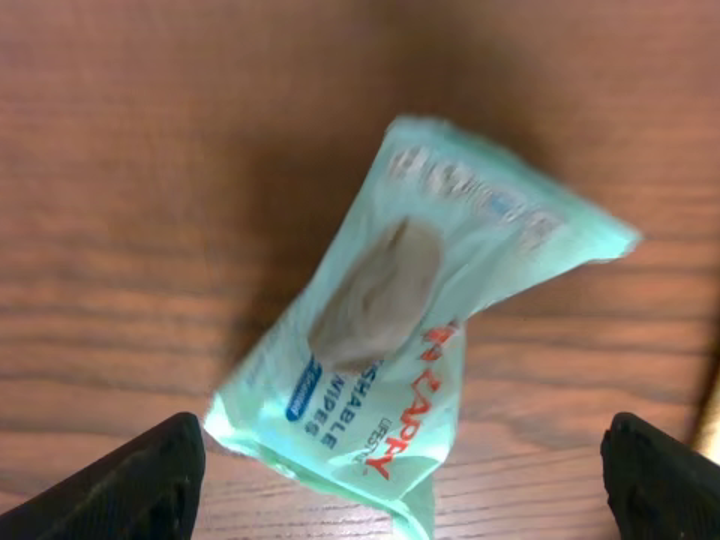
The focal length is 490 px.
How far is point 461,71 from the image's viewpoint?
0.170 m

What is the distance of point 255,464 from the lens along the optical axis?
0.165 meters

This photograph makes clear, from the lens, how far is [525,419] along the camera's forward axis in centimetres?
16.6

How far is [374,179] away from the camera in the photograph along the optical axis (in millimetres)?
140

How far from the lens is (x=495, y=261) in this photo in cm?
13.3

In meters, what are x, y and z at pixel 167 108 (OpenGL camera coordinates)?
(-0.065, 0.055, -0.170)

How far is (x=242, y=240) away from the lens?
0.552 feet

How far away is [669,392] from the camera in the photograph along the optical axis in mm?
165

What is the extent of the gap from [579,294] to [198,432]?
131 mm

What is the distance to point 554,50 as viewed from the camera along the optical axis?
0.170m

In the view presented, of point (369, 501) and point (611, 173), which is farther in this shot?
point (611, 173)

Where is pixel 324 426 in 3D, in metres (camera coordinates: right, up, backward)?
(-0.009, -0.040, -0.125)

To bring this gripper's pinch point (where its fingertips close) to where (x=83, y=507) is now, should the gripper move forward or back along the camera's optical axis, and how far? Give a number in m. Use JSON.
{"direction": "back", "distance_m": 0.026}

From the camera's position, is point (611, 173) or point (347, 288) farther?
point (611, 173)

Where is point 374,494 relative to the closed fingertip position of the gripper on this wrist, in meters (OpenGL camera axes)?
(-0.003, -0.023, -0.028)

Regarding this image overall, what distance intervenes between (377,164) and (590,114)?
8.7 centimetres

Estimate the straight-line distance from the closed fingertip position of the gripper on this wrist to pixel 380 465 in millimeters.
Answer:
33

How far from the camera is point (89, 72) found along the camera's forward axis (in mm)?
170

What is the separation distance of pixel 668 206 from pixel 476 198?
89 mm

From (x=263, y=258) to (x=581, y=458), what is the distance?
0.131 m

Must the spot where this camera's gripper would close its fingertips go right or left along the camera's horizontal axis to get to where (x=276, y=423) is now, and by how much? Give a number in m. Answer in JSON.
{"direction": "left", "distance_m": 0.028}

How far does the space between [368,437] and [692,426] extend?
0.125 metres

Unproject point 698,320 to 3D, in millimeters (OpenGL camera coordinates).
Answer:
(123, -18, -166)

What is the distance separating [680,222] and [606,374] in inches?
2.43

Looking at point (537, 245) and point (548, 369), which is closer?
point (537, 245)
